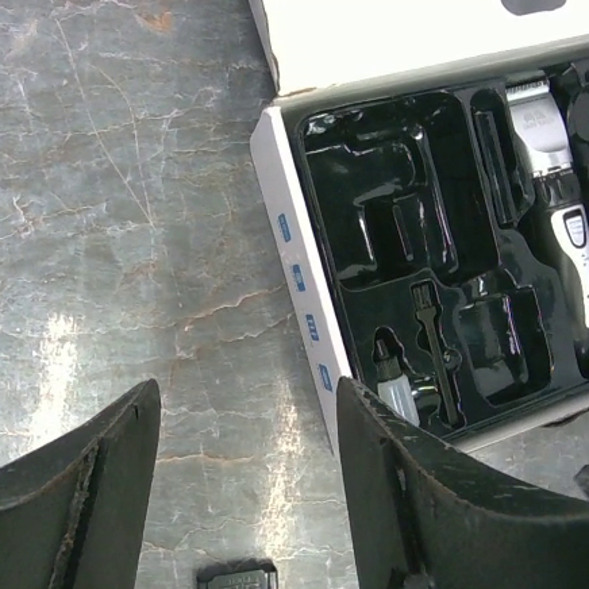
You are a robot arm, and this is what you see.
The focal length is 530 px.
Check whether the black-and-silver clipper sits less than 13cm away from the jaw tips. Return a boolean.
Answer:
False
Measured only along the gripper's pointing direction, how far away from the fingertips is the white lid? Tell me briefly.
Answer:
The white lid: 20.2cm.
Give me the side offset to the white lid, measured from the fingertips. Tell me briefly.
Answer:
3.7cm to the right, roughly.
